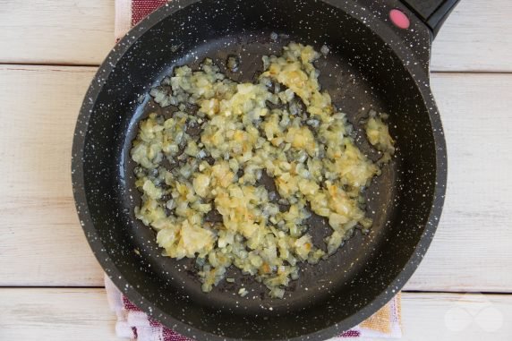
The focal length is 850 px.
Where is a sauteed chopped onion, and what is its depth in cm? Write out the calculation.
Pixel: (239, 165)
Opposite edges: (137, 186), (393, 149)
Apparent size = √((393 − 137)² + (186 − 149)²) = 259 px
True size ≈ 17.0 cm
Distance = focal length × true size ÷ apparent size = 850 × 17.0 ÷ 259 = 55.8 cm
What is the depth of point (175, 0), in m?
0.52
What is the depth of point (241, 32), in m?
0.58
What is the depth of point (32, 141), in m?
0.57
